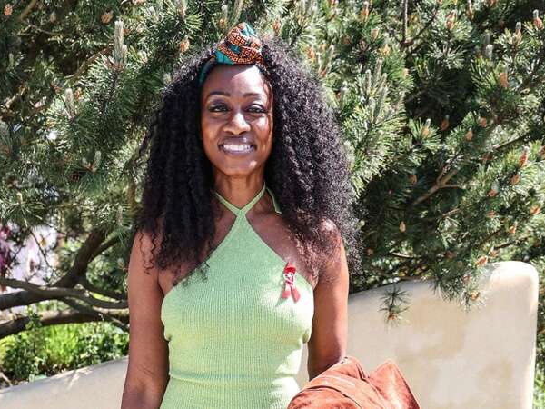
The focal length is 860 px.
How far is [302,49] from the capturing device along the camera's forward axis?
291cm

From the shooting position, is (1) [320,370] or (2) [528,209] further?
(2) [528,209]

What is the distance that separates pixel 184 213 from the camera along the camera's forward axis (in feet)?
7.35

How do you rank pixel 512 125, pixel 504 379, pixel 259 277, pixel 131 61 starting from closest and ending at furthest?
pixel 259 277 < pixel 131 61 < pixel 512 125 < pixel 504 379

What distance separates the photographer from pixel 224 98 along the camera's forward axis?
219 cm

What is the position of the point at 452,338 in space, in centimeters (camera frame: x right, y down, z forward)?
(84, 62, 402)

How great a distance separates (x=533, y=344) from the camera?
4.23m

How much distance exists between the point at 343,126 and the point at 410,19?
1.06 metres

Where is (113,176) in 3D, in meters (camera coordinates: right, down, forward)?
(-0.51, -0.09, 2.74)

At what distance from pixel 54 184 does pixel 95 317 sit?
156cm

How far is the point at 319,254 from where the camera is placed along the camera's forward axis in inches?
89.9

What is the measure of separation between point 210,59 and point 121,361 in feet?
4.89

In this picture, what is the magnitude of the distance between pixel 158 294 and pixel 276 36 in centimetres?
101

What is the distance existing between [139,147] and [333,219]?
83 cm

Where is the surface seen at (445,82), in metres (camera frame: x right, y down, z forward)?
(0.74, -0.52, 3.68)

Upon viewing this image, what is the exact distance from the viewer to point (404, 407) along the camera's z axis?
2.21m

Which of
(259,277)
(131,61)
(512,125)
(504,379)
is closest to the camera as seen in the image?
(259,277)

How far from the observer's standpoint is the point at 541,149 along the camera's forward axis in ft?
11.1

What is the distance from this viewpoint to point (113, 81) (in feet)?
8.61

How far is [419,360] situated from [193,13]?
2.04 metres

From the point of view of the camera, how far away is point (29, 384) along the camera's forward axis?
3.08m

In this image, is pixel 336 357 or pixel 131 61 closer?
pixel 336 357

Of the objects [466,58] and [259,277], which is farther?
[466,58]
